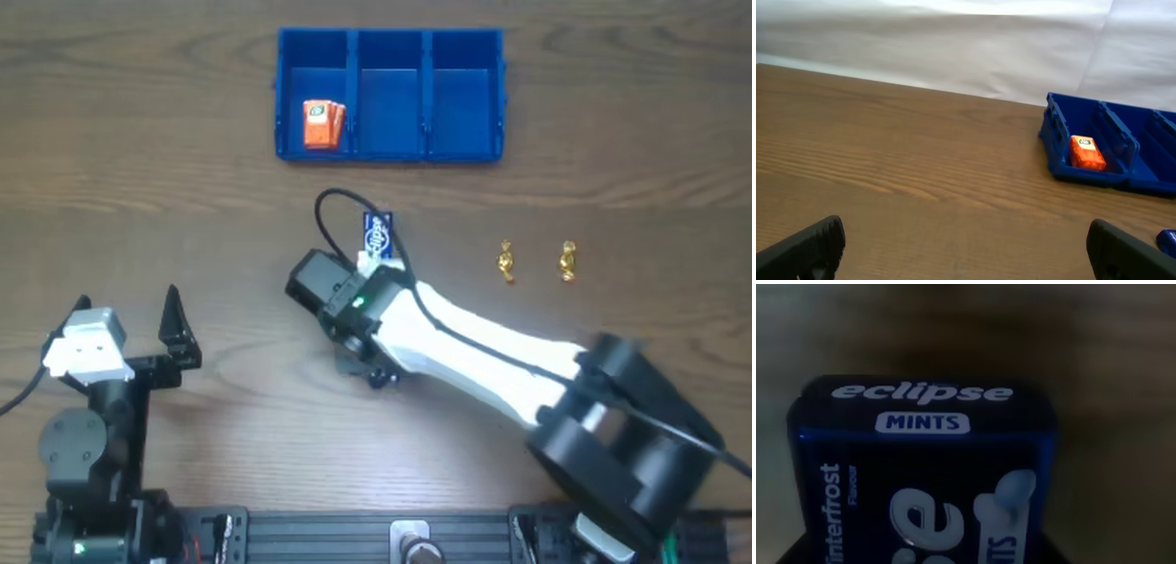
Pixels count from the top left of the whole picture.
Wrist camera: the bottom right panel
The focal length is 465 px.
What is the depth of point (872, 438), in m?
0.061
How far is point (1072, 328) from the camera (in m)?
0.099
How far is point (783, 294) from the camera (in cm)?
9.7
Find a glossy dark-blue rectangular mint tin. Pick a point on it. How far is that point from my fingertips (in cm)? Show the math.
Where the fingertips would meet: pixel (934, 527), depth ≈ 9.9 cm
Glossy dark-blue rectangular mint tin: pixel (925, 465), depth ≈ 6.1 cm
Ahead = object depth − fingertip depth = 6.1 − 9.9 = -3.8 cm
Right of the fingertips ≈ -0.1 cm
Down from the fingertips ≈ -2.0 cm
Straight-line distance = √(ahead² + right² + down²) = √((-3.8)² + (-0.1)² + (-2.0)²) = 4.3 cm
